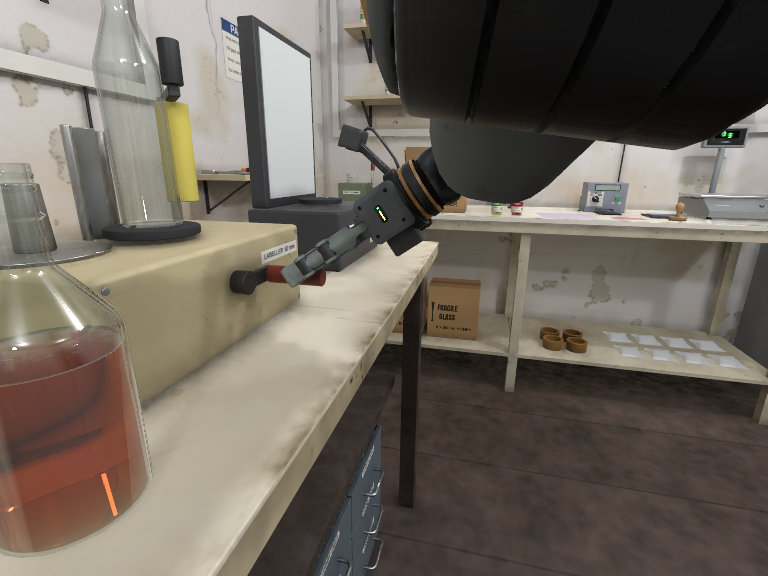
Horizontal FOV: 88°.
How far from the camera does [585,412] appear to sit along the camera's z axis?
191.0 centimetres

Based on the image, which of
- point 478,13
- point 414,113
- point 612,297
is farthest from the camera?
point 612,297

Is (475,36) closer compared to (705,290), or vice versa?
(475,36)

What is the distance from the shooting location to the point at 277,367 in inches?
16.50

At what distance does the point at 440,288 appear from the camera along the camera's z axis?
2126mm

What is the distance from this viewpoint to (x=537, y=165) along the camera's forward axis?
0.140 metres

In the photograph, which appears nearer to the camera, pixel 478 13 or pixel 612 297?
pixel 478 13

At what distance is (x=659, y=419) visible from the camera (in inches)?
73.27

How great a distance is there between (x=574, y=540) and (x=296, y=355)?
1.272 meters

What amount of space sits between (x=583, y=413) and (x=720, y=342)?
0.966 meters

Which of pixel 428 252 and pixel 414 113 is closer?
pixel 414 113

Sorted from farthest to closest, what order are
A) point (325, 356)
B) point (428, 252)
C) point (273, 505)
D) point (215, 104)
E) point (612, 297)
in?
point (612, 297) > point (215, 104) > point (428, 252) > point (325, 356) > point (273, 505)

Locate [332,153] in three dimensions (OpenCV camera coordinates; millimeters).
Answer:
(-333, -869, 2588)

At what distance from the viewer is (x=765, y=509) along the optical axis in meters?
1.367

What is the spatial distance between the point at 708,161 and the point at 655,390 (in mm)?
1243

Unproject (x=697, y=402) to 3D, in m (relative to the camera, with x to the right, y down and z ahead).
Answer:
(1.567, 0.572, 2.002)

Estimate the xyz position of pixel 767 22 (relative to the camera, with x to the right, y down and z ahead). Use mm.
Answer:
(58, -40, 61)

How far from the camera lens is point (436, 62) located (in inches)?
3.07

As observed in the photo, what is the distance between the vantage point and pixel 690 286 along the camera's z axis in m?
2.301

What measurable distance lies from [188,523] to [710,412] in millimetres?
2423

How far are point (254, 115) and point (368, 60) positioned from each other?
6.256ft

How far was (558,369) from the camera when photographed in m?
2.324

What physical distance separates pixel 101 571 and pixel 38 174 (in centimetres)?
109.8
